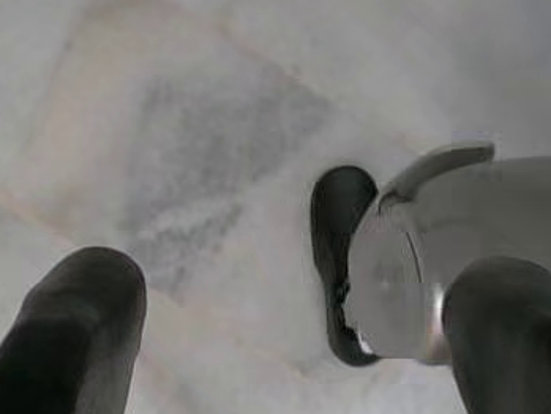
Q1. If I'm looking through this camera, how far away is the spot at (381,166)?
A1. 61 cm

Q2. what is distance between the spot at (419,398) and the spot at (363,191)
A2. 21 cm

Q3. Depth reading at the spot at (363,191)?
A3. 59 cm

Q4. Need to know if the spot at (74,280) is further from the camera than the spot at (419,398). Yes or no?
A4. No

